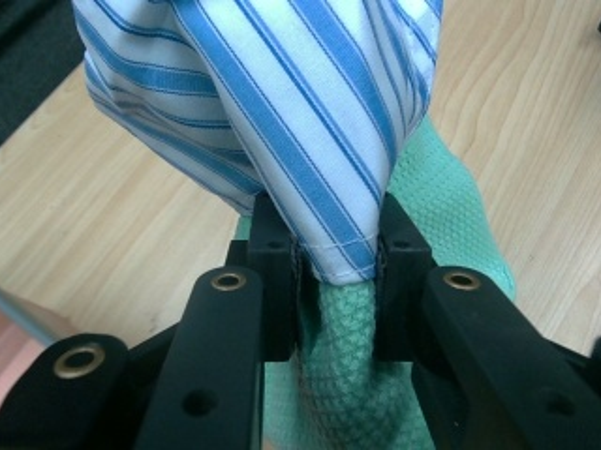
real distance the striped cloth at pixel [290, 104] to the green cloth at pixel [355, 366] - 2.2 inches
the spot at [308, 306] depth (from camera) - 3.7 inches
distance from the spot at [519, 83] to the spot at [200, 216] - 10.7 inches
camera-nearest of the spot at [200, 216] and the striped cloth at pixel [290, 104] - The striped cloth at pixel [290, 104]
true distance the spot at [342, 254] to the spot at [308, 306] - 0.7 inches
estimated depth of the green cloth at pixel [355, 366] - 3.4 inches
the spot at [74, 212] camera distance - 13.4 inches
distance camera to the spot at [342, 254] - 3.4 inches
